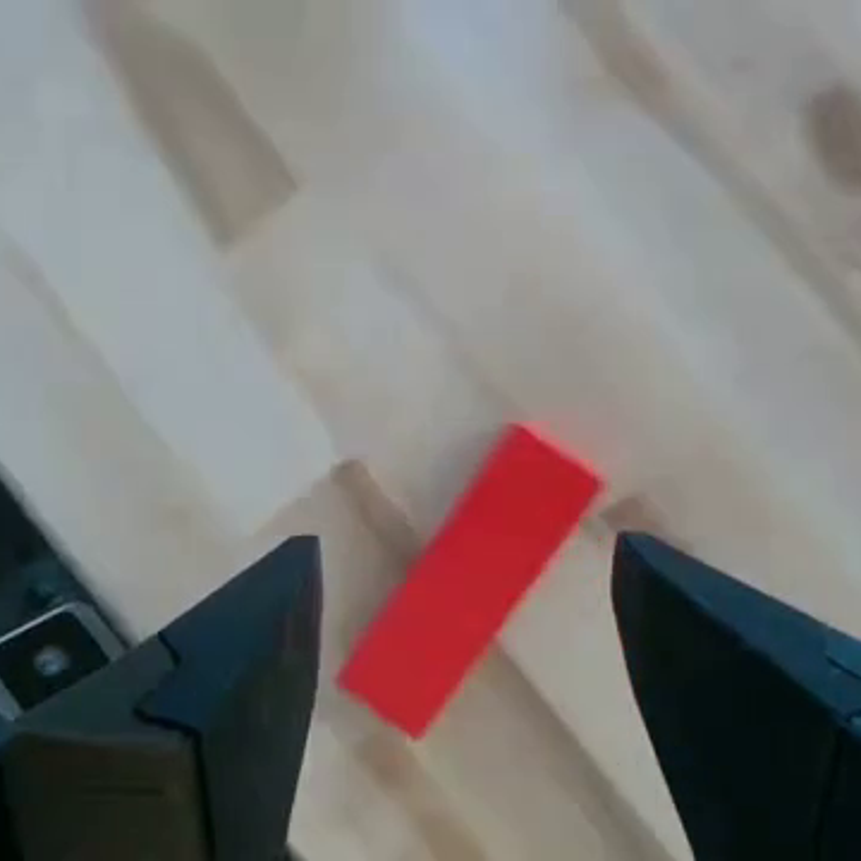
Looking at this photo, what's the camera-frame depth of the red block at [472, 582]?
Depth: 21.2 cm.
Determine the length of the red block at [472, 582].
It comes to about 9.1 cm.
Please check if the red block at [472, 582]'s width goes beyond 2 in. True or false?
false
